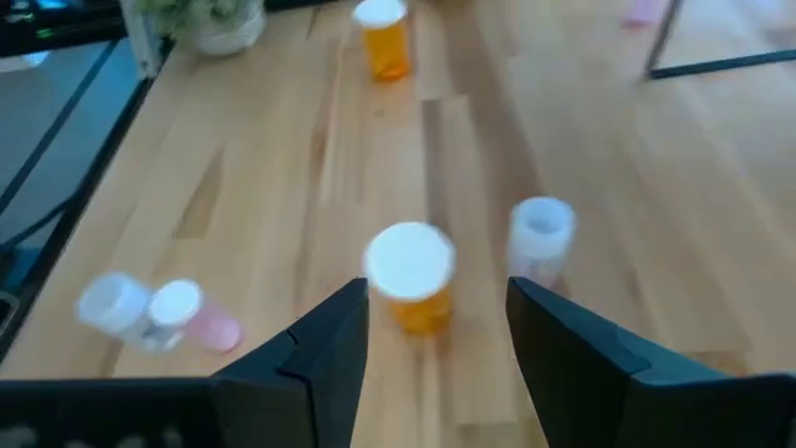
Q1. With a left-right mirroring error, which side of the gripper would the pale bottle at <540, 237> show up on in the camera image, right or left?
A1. left

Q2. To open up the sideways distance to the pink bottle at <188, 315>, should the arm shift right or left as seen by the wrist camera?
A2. right

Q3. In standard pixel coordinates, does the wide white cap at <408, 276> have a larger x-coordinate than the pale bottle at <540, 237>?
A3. no

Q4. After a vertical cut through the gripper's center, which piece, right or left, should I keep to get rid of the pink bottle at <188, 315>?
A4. right

